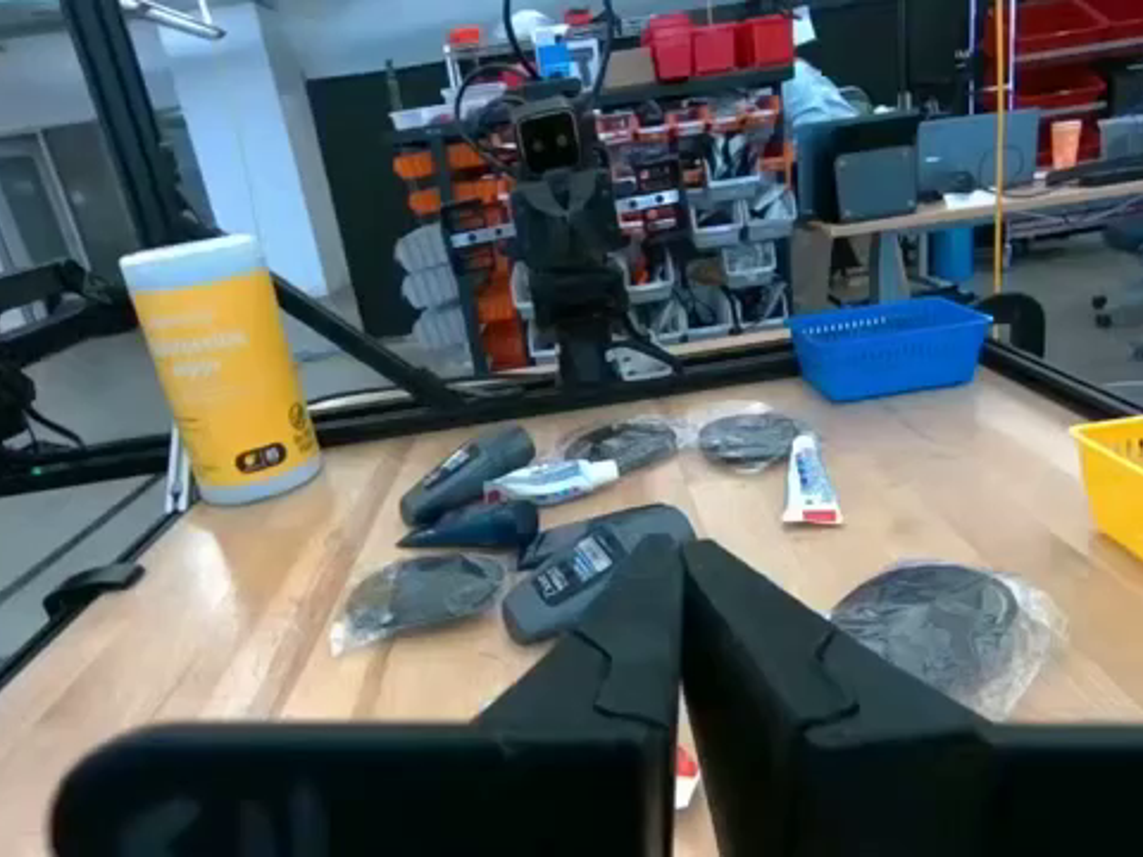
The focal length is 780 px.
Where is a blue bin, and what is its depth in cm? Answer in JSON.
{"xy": [887, 348], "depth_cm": 65.3}
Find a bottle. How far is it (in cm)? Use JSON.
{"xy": [198, 284], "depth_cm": 58.4}
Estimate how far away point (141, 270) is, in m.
0.577
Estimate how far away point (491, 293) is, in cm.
264.5
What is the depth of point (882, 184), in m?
1.892
